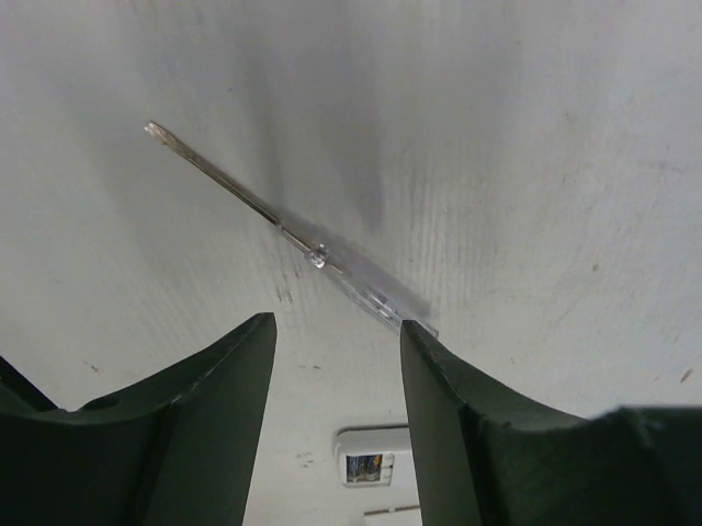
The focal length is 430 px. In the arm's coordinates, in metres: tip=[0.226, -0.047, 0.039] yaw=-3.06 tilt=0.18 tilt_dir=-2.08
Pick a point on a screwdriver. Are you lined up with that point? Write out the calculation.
Screwdriver: pixel (366, 295)
Spot straight below the gripper: (330, 264)
Error right in the image ≈ 0.016 m
Error up in the image ≈ -0.018 m
Image right, in the arm's axes = (cos(yaw), sin(yaw)) = (cos(-3.06), sin(-3.06)) = (-0.997, -0.082)
Image up, in the arm's axes = (-sin(yaw), cos(yaw)) = (0.082, -0.997)
Move = error right × image right + error up × image up = 0.016 × (-0.997, -0.082) + (-0.018) × (0.082, -0.997) = (-0.017, 0.017) m
New position = tip + move = (0.226, -0.047) + (-0.017, 0.017) = (0.209, -0.030) m
Distance to move = √((-0.017)² + 0.017²) = 0.024 m
Lined up (within 0.02 m)? 0.024 ≥ 0.02, so no
